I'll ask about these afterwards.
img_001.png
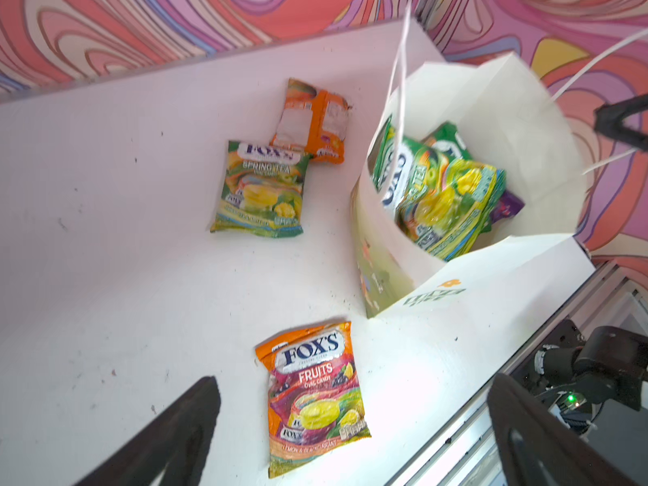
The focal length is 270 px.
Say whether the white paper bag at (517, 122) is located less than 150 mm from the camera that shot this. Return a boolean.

false

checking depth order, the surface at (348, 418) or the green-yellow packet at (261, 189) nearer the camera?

surface at (348, 418)

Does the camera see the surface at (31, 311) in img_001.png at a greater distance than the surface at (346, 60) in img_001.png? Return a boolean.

false

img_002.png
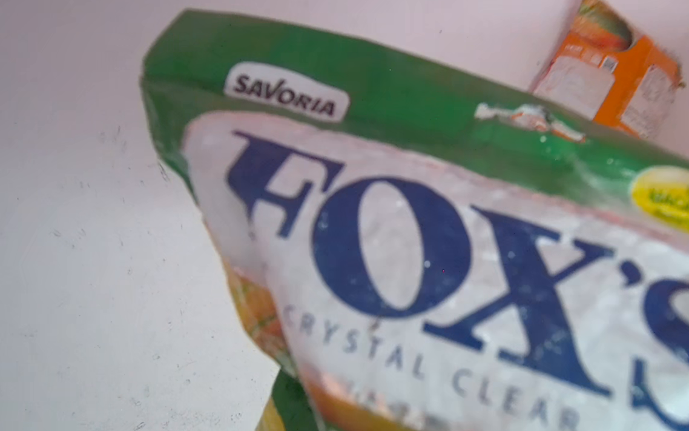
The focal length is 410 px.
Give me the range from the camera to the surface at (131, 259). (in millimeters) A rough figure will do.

357

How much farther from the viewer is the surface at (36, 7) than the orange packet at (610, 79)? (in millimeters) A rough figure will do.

74

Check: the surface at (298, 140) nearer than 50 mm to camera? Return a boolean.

false

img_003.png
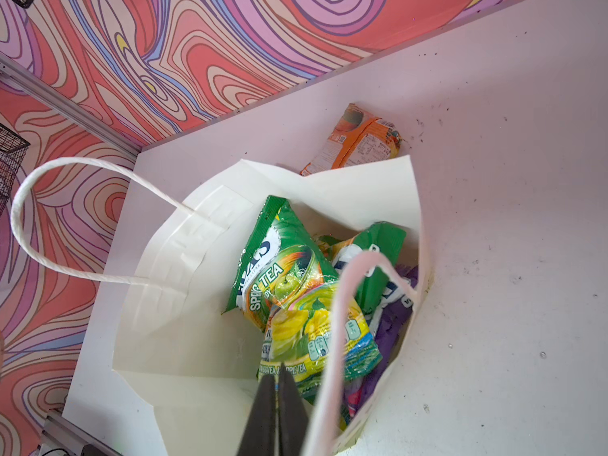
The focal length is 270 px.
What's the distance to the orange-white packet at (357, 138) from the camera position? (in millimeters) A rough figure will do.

433

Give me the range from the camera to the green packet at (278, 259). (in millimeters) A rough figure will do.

230

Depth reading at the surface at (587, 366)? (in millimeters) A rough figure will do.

285

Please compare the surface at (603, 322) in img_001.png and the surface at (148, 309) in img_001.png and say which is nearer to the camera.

surface at (148, 309) in img_001.png

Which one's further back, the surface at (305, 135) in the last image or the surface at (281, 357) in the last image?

surface at (305, 135) in the last image

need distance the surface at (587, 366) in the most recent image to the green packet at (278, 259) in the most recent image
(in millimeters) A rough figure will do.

305

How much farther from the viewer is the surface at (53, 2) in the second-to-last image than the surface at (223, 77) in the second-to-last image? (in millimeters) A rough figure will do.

332

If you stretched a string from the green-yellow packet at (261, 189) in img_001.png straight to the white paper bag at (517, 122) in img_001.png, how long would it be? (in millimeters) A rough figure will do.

340

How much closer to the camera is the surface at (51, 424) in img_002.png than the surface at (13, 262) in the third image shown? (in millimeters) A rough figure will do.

244

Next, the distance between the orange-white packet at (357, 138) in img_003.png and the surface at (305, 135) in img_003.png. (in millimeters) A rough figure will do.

138

